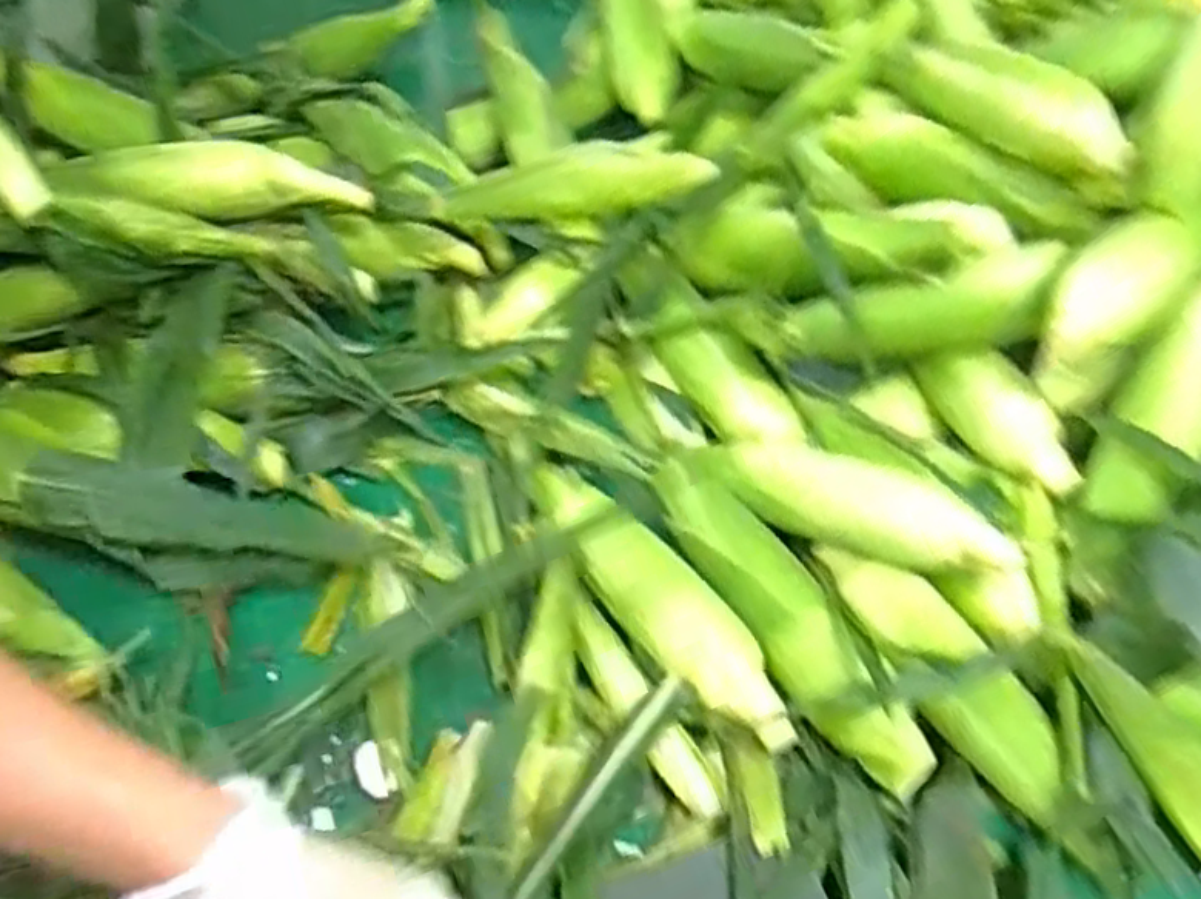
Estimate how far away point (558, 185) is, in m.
0.720
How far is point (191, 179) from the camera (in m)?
0.667
